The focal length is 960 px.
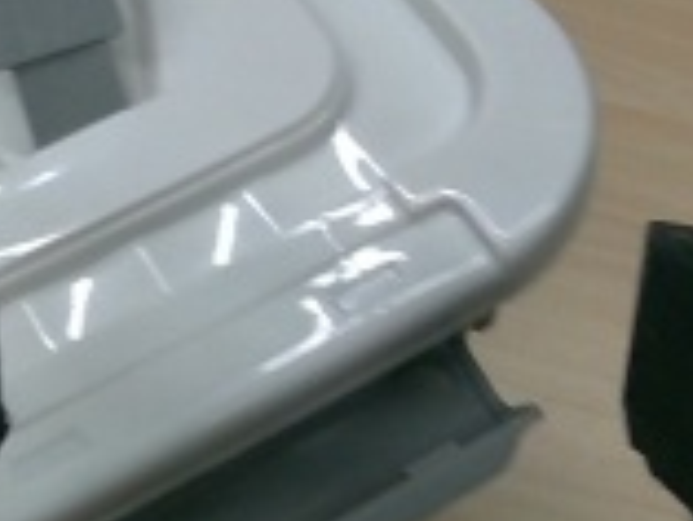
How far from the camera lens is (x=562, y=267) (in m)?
0.301

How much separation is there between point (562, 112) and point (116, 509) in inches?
3.83

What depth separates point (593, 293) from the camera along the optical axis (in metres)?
0.296

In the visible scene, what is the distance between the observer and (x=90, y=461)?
136mm

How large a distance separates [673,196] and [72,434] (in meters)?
0.230

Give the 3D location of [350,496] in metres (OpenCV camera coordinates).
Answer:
(0.000, 0.040, 0.165)

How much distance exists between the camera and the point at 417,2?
18.2 cm

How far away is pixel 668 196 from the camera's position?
314 mm

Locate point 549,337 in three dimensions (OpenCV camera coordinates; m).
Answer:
(0.058, 0.022, 0.289)

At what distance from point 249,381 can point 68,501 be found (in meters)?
0.031

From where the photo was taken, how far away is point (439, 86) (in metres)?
0.176

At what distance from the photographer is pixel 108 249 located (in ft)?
0.525

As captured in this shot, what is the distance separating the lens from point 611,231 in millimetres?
308

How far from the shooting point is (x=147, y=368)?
144 millimetres

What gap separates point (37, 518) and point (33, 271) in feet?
0.149

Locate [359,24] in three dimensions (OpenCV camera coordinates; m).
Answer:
(0.002, -0.045, 0.184)
